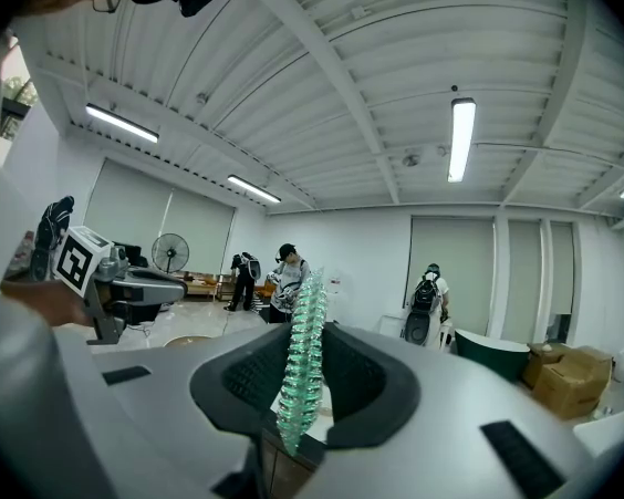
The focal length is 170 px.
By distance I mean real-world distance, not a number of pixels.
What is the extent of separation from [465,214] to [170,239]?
18.593ft

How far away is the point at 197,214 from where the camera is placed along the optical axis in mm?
3721

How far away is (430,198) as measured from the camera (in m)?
2.495

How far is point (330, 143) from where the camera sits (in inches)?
76.14

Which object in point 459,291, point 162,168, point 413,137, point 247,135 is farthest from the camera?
point 162,168

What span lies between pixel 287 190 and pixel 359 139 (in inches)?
70.27

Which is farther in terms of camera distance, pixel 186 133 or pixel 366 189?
pixel 366 189

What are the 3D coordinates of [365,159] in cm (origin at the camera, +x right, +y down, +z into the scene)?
(76.4, -126.6, 213.8)

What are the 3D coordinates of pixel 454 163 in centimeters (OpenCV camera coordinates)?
(149.2, -88.8, 131.8)

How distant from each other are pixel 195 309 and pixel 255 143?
330.6cm

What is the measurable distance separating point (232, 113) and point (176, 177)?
2.659 m

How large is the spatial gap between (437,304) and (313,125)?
2648 millimetres

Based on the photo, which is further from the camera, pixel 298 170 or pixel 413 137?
pixel 298 170

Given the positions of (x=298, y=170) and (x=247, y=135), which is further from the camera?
(x=298, y=170)

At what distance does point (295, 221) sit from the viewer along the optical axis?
4427 mm

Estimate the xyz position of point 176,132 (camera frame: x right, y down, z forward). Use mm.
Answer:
(-2096, -1794, 1814)

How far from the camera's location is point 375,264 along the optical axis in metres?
3.109

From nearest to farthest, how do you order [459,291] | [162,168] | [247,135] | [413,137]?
[413,137]
[247,135]
[459,291]
[162,168]

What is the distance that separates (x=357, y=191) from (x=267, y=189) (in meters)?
2.082

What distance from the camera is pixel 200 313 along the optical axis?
2825mm

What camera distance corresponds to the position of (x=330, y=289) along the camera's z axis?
3238 mm

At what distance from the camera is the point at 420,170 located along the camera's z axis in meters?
2.066

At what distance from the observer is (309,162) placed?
243.5 cm
